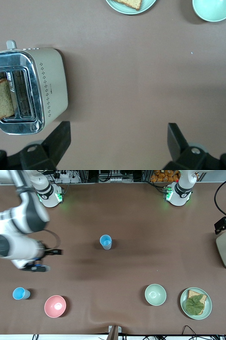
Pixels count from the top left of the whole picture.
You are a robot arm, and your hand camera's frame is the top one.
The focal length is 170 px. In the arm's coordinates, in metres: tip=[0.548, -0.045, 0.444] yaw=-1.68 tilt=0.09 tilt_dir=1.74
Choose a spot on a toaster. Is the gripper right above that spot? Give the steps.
Toaster: at (32, 88)
Spot straight below the gripper: (137, 72)
Gap right in the image ≈ -0.292 m
Gap up in the image ≈ -0.024 m
Image right, in the arm's axes = (cos(yaw), sin(yaw)) = (cos(-1.68), sin(-1.68)) = (-0.109, -0.994)
Image up, in the arm's axes = (-sin(yaw), cos(yaw)) = (0.994, -0.109)
Move = gap right · image right + gap up · image up = -0.292 · (-0.109, -0.994) + (-0.024) · (0.994, -0.109) = (0.008, 0.293) m
Goal = tip + move = (0.548, -0.045) + (0.008, 0.293) = (0.556, 0.248) m
Distance to move = √(0.008² + 0.293²) = 0.293 m
Lined up (within 0.02 m)? 0.293 ≥ 0.02, so no
